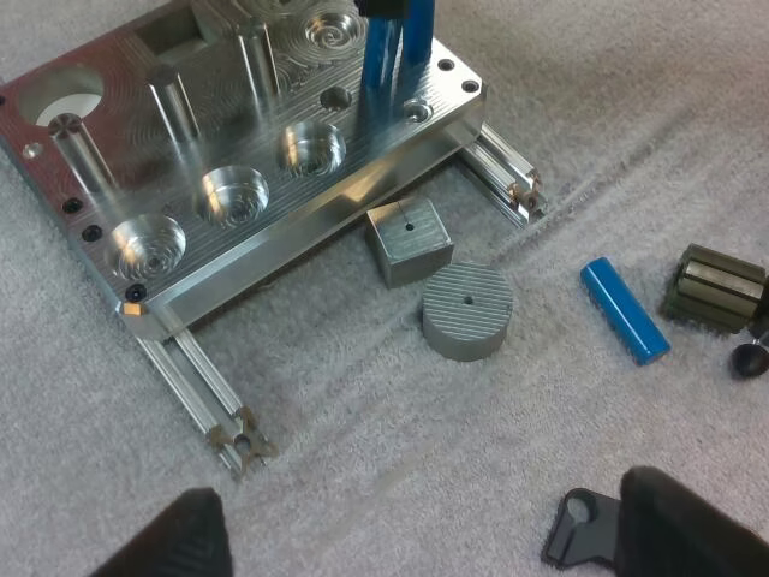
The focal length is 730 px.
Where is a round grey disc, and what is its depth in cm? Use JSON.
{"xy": [469, 310], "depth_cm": 39.6}
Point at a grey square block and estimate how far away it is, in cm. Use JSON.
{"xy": [410, 241], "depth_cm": 41.6}
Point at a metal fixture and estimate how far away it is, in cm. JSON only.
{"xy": [240, 156], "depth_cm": 40.9}
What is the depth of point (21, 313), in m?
0.427
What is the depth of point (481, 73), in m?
0.515
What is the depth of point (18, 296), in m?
0.431
